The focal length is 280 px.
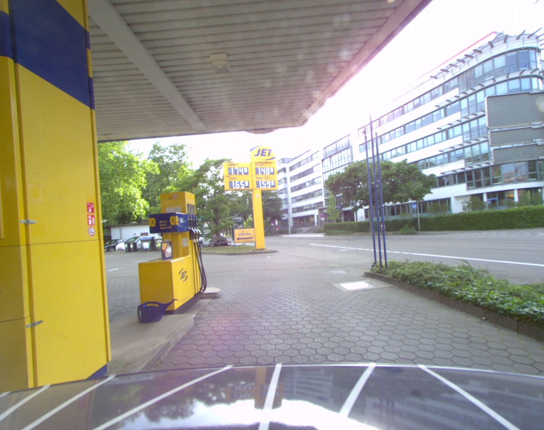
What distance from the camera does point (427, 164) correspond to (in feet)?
143

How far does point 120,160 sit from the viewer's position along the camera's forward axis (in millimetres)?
38732

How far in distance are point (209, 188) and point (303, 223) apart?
4506cm

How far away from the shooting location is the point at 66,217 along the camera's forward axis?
2.46 metres

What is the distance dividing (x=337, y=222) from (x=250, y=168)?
37.8 m

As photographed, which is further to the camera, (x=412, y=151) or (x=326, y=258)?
(x=412, y=151)

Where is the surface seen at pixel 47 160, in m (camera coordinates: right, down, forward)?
(-1.81, -0.44, 2.32)

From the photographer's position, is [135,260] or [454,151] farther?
[454,151]

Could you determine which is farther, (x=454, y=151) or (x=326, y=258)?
(x=454, y=151)

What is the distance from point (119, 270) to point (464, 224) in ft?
98.9

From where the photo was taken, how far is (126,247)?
91.0ft

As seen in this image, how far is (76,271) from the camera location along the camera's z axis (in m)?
2.52

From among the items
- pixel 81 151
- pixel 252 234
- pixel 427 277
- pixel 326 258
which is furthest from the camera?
pixel 252 234

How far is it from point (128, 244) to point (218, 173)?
1119cm

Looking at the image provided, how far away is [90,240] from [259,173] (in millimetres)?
18744

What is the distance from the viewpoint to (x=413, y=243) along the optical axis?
1993 centimetres

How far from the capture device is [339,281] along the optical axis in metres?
8.47

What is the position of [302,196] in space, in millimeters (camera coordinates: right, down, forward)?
(8752, -5129, 77329)

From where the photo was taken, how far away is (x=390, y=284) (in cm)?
684

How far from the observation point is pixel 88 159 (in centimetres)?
285

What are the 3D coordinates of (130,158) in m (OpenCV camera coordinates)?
(-17.79, -7.08, 36.13)

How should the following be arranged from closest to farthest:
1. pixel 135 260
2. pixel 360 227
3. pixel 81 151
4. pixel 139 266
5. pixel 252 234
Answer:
pixel 81 151
pixel 139 266
pixel 135 260
pixel 252 234
pixel 360 227

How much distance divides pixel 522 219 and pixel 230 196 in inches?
1068
